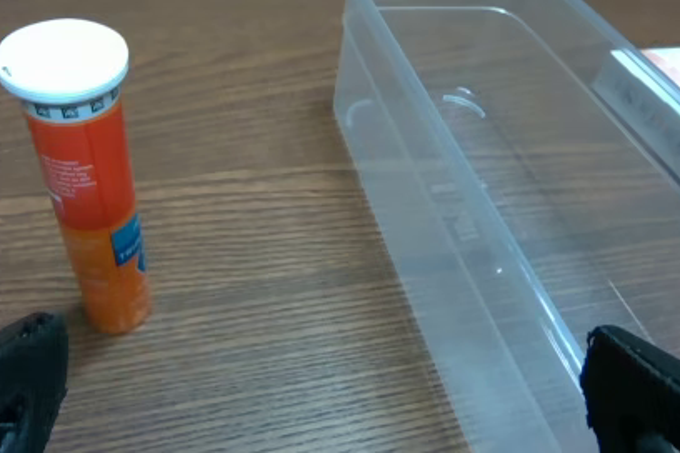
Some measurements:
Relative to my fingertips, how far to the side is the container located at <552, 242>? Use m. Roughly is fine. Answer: 0.13 meters right
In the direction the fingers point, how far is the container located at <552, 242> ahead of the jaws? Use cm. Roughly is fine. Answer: roughly 18 centimeters
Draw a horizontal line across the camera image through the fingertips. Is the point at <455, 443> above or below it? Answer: below
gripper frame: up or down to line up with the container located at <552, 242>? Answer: down
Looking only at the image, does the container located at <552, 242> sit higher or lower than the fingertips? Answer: higher
